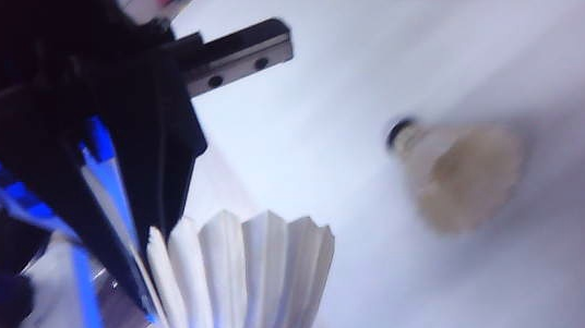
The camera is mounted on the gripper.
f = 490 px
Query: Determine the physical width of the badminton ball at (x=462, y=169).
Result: 0.065 m
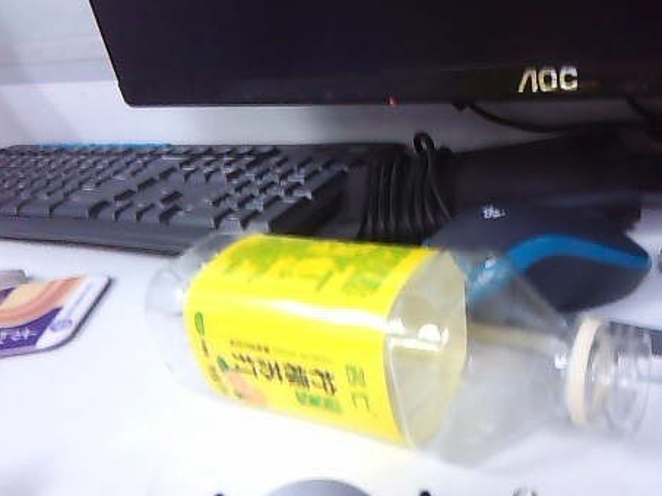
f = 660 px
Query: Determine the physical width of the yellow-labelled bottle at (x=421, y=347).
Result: 0.062 m
